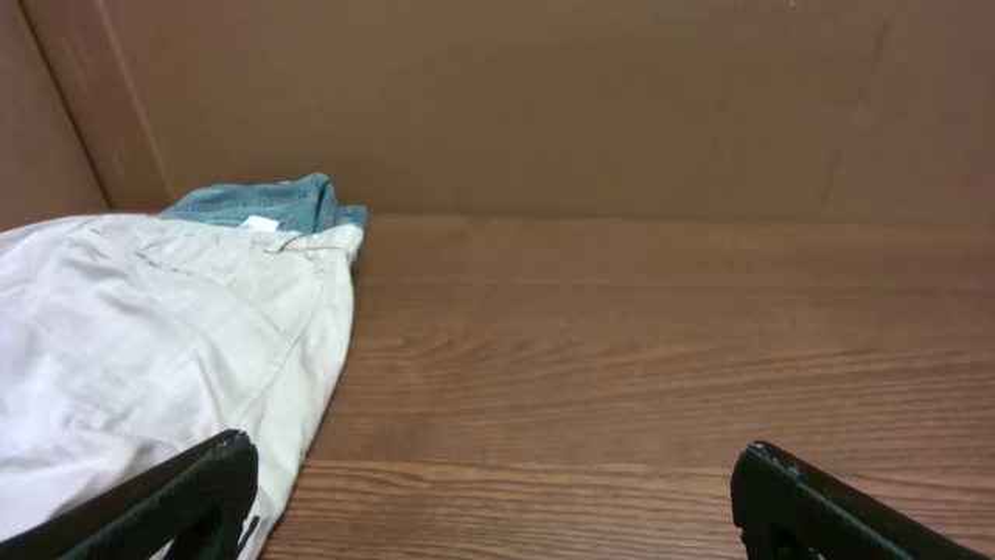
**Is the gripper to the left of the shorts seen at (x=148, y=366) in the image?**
No.

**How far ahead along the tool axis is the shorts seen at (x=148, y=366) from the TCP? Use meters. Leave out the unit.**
0.20

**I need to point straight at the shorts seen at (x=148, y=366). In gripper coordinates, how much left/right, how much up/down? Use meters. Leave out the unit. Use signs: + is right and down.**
[-0.23, 0.12]

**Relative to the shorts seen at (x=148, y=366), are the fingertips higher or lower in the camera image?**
Lower.

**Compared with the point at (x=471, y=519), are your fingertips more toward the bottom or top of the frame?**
Top.

